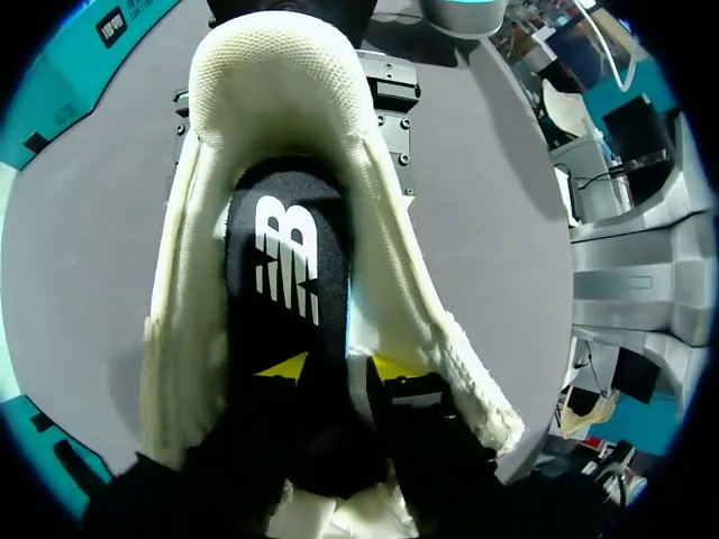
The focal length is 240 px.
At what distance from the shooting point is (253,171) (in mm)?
88

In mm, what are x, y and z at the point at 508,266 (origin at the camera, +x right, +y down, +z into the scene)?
(146, -2, 186)

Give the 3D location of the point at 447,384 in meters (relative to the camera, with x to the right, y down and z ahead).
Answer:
(0.033, 0.040, 0.070)

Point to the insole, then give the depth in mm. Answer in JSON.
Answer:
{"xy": [287, 258], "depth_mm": 97}

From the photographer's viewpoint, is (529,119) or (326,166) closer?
(326,166)

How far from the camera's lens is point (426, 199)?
169mm

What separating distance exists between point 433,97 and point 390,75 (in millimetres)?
135

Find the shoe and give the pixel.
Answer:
(282,79)

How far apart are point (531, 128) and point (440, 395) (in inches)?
14.69

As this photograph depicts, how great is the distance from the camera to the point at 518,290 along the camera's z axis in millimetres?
188

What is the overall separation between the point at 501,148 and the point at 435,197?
0.128 meters

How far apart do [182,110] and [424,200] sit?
17.1cm

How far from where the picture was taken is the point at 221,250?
90 millimetres

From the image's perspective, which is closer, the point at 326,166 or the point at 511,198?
the point at 326,166

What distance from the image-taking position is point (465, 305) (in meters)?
0.171

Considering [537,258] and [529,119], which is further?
[529,119]

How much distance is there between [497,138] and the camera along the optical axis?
198 millimetres

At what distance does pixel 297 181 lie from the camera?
93 millimetres

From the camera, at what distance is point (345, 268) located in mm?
101
